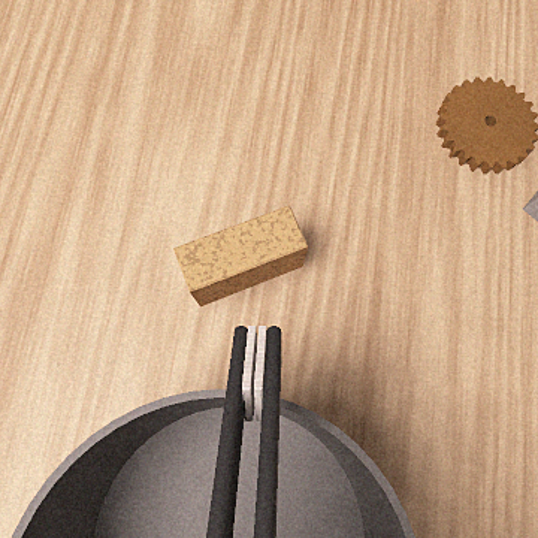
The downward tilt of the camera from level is 76°.
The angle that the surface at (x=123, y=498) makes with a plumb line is 90°.
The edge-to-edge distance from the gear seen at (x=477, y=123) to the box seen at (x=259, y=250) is 9.1 centimeters.
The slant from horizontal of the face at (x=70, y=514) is 86°.
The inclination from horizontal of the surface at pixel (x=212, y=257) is 0°.
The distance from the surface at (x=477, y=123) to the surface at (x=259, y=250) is 13.4 centimeters.
